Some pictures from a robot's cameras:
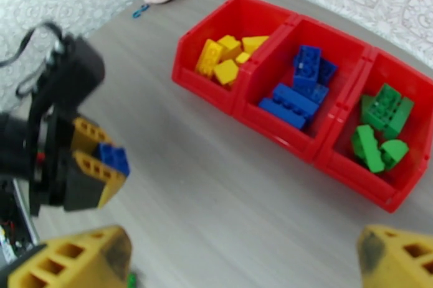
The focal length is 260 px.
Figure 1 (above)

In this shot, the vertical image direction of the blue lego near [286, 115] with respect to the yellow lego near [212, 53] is down.
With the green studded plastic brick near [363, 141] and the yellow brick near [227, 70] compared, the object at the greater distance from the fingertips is the yellow brick.
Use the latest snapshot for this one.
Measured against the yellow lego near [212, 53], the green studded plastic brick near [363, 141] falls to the right in the image.
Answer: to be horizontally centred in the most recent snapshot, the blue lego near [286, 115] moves left.
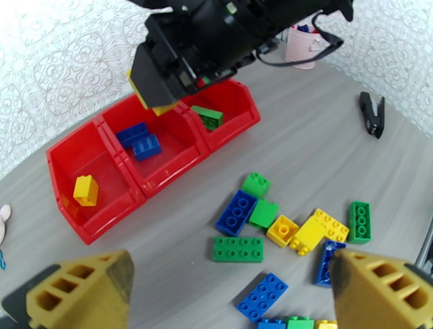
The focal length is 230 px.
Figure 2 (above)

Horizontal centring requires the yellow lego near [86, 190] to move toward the right.
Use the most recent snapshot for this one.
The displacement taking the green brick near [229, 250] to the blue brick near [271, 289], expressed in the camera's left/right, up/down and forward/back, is 51 millimetres right, 43 millimetres down and 34 millimetres back.
